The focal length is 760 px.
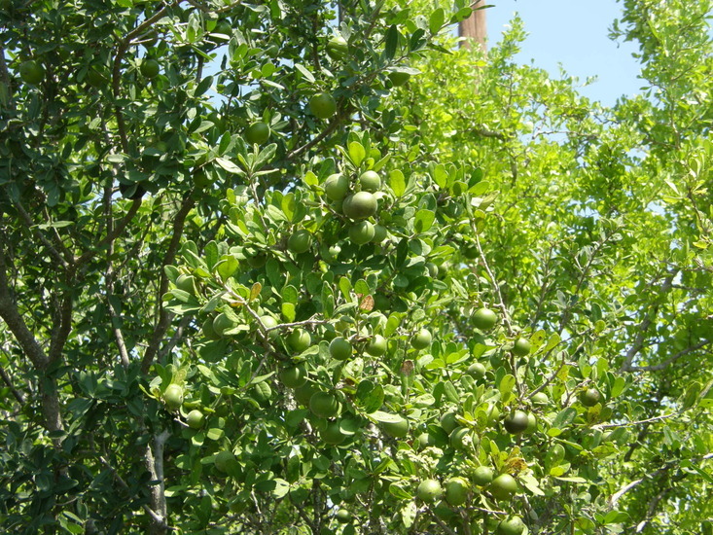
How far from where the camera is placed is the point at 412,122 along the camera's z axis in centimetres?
485

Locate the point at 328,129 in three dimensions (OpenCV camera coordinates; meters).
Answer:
(-0.13, -0.62, 3.38)

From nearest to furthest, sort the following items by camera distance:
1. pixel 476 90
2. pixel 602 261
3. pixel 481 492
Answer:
pixel 481 492 < pixel 602 261 < pixel 476 90

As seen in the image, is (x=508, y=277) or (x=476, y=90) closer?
(x=508, y=277)

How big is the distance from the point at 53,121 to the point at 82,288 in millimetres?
801

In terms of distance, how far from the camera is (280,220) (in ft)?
7.95

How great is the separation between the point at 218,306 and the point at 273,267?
0.29 meters

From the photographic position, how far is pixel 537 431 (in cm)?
271

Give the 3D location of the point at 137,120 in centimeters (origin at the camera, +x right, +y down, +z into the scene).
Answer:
(-91, -61, 315)

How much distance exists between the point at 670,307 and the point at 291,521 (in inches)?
96.1

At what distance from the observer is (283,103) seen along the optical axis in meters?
3.54

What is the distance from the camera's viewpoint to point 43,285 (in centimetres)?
380

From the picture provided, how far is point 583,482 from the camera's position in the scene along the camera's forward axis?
2.57 metres

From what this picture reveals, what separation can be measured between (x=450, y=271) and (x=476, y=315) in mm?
1593

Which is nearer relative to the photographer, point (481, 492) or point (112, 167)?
point (481, 492)

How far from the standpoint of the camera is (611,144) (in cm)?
482

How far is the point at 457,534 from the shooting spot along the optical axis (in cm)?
275

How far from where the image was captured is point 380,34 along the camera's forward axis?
3.44 meters

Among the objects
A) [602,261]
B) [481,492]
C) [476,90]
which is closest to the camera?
[481,492]

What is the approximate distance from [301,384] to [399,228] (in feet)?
2.02

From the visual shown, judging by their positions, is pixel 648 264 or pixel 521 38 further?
pixel 521 38

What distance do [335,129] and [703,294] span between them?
7.22 ft

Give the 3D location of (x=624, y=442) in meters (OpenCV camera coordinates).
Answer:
(1.02, 0.66, 2.86)
